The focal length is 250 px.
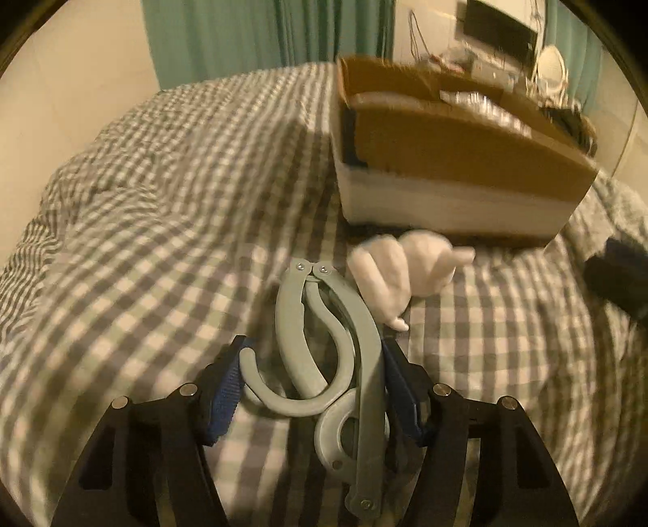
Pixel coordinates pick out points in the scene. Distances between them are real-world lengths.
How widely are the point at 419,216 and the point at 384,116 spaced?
0.242 ft

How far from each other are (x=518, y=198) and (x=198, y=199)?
0.269m

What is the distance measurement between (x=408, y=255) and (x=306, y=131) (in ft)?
0.710

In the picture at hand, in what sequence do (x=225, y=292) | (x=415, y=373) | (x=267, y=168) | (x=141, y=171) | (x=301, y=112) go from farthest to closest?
1. (x=301, y=112)
2. (x=141, y=171)
3. (x=267, y=168)
4. (x=225, y=292)
5. (x=415, y=373)

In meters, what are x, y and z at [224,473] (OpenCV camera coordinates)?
(-0.036, 0.079, 0.073)

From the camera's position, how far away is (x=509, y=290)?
0.136m

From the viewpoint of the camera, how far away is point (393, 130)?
105mm

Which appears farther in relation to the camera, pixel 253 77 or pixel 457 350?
pixel 253 77

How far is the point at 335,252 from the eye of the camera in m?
0.177

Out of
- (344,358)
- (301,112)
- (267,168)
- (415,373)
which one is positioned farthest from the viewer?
(301,112)

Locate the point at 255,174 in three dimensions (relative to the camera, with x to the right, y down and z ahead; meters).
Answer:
(-0.056, -0.098, 0.219)

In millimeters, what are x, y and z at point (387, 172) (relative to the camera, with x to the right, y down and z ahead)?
(41, -59, 127)

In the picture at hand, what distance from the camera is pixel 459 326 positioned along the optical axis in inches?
5.01

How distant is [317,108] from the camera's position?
30.3 centimetres

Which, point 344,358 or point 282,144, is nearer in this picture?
point 344,358

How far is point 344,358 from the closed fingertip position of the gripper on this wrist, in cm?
2.8

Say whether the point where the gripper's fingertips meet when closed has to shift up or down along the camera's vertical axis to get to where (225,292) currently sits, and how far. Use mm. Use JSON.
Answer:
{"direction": "up", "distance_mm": 26}

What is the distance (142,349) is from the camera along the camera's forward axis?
0.089 meters

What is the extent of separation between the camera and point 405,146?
0.111m

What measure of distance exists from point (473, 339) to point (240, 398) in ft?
0.424

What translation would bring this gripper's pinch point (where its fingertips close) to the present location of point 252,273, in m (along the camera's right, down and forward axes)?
(-0.037, -0.037, 0.018)

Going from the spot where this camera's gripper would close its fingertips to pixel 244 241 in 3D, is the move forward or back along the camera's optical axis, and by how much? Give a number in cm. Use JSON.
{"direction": "forward", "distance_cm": 4.3}

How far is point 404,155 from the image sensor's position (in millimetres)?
116

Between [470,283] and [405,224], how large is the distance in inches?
2.40

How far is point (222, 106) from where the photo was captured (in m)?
0.329

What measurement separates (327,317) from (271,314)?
3.6cm

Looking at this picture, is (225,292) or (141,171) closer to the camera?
(225,292)
